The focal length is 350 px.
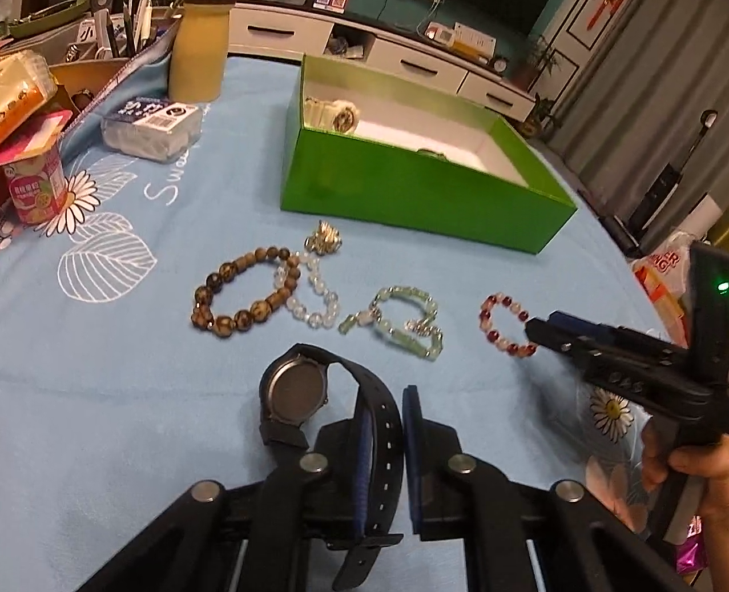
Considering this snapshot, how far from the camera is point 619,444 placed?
226 mm

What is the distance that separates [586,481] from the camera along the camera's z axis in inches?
7.68

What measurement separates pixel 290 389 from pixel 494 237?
256 millimetres

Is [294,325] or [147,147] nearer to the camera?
[294,325]

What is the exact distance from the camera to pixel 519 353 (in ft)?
0.816

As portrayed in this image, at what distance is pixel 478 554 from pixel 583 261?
44.5 centimetres

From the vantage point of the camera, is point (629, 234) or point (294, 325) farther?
point (629, 234)

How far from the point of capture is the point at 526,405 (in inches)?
8.75

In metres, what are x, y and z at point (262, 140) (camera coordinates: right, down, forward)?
(-0.102, -0.153, 0.312)

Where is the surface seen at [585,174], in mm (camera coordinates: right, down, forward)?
(1671, -950, 2180)

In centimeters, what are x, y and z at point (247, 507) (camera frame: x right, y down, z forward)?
(-2.8, 4.9, 6.7)

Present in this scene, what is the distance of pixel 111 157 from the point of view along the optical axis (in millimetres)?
234

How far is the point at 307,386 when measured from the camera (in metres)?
0.139

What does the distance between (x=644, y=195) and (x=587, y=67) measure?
116.7cm

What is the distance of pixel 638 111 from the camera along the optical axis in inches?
64.88

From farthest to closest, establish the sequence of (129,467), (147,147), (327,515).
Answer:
(147,147) > (129,467) > (327,515)

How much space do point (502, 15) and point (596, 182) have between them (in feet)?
4.539

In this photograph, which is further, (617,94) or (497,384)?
(617,94)

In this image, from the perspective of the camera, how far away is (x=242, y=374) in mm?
174

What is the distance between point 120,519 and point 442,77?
7.182 ft

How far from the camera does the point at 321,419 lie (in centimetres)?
17.4

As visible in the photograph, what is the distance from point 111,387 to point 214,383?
0.059 metres

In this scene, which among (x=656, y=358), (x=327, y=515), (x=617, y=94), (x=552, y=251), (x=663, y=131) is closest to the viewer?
(x=327, y=515)
